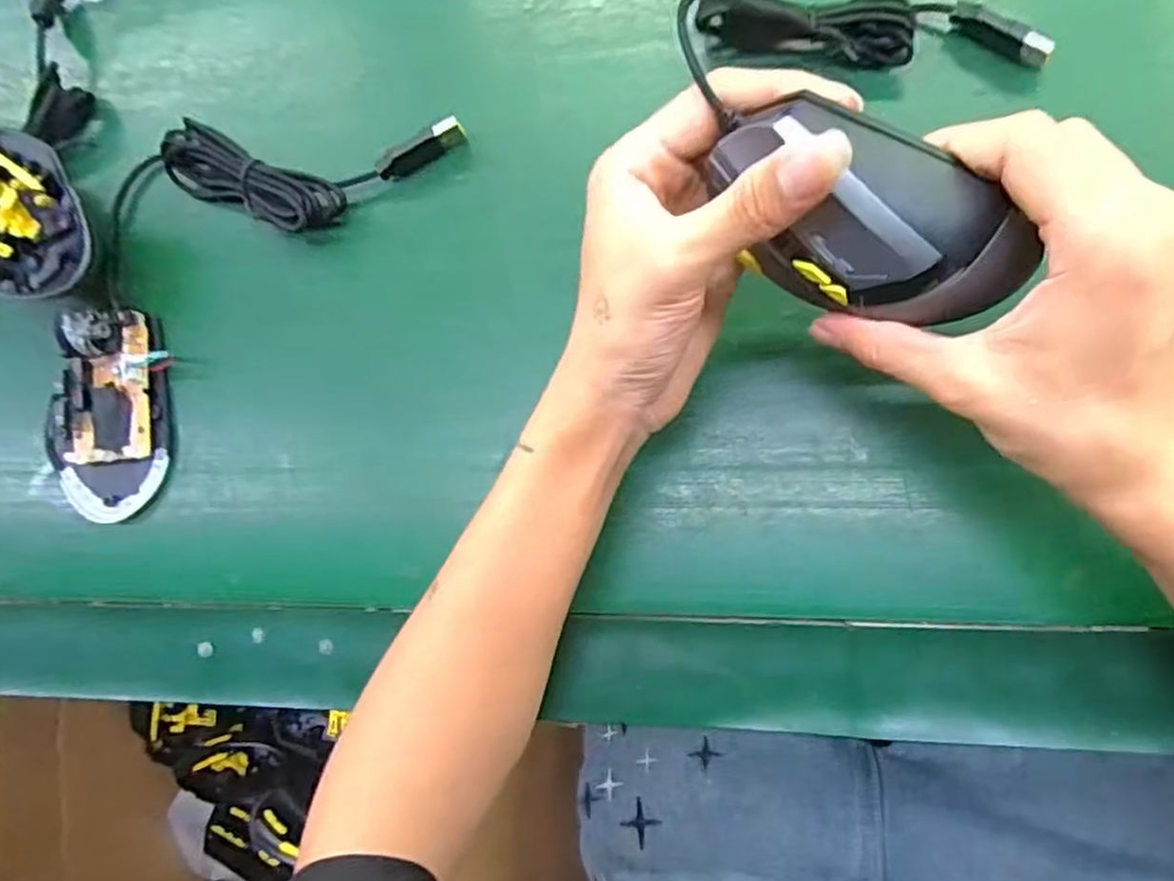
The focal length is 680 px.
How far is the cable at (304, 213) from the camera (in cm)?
35.6
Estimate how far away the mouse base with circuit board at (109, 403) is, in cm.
36.1
